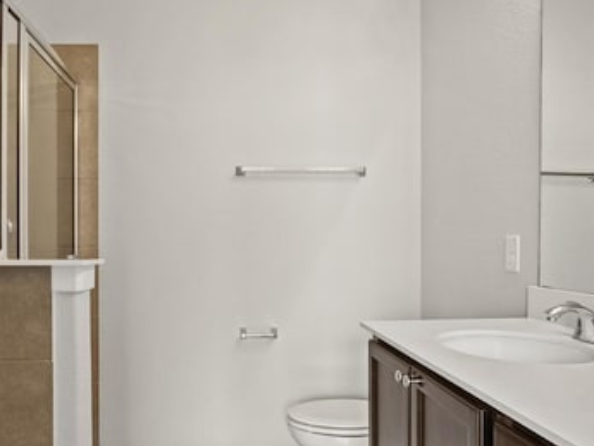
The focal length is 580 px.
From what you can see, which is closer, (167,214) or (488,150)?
(488,150)

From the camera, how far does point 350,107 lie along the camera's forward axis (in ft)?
9.38

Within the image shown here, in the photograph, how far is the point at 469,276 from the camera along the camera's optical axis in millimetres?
2367

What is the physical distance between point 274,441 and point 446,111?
174 centimetres

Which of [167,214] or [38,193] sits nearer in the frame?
[38,193]

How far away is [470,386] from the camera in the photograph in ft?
3.46

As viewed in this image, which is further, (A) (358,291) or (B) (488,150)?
(A) (358,291)

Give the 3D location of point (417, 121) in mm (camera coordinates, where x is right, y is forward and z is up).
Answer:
(586, 2903, 497)

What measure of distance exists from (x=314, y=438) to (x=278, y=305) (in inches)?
30.1

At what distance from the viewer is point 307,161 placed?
2.82m

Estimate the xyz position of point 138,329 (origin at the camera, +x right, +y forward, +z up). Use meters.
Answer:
(-0.76, 2.71, -0.51)

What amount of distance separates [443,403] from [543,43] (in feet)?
4.05

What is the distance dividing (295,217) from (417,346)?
149 cm

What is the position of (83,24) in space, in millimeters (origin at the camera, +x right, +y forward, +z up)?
(-1017, 2708, 938)

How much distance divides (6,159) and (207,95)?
1.07 meters

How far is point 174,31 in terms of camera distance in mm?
2755

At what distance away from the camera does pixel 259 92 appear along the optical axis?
2.80 meters

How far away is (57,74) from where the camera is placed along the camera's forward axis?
2469 millimetres

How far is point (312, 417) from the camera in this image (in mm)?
2281

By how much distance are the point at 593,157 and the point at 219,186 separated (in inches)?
64.2

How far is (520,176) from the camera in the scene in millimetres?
2006
